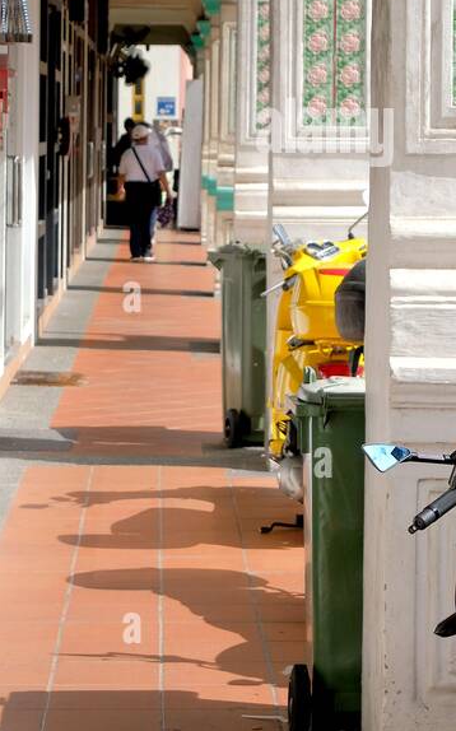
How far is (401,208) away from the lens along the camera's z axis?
437 centimetres

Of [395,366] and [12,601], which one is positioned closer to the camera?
[395,366]

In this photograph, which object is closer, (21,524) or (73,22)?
(21,524)

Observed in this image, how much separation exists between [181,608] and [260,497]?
79.6 inches

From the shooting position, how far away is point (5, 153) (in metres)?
11.5

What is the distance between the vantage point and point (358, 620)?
16.6 feet

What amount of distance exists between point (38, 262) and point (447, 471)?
11.9 metres

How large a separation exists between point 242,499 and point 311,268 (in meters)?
1.45

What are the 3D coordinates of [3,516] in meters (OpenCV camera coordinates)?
(-0.91, 0.61, 8.09)

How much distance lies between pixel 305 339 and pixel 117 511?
53.6 inches

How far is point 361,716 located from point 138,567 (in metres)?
2.26

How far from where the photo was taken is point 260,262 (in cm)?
968

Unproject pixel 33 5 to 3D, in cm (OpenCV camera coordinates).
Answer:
(-121, -224, 1207)

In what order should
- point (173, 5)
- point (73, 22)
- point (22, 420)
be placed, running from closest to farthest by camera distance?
point (22, 420)
point (73, 22)
point (173, 5)

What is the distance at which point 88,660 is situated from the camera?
5.88m

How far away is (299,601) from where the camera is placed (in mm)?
6647

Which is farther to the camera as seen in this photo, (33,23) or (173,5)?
(173,5)

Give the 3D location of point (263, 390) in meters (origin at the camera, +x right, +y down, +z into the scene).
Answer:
(0.17, 0.12, 9.76)

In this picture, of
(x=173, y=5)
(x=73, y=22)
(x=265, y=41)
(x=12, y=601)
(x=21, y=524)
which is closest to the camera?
(x=12, y=601)

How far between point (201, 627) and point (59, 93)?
1164 cm

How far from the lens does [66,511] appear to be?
820 cm

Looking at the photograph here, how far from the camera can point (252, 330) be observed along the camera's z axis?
973 centimetres

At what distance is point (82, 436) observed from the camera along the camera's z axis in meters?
10.2
